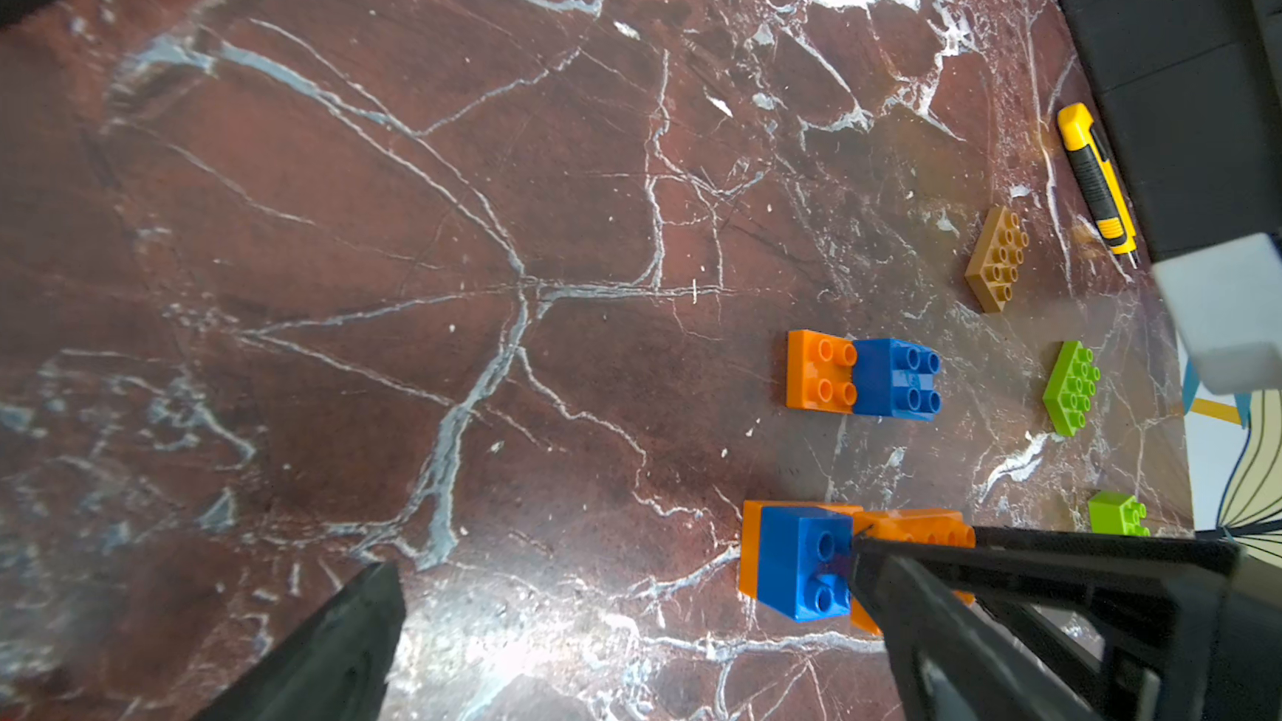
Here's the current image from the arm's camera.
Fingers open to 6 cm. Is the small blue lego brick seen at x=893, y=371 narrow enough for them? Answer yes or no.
Yes
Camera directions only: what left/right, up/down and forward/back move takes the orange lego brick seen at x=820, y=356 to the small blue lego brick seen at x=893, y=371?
3 cm right, then 1 cm down, then 0 cm forward
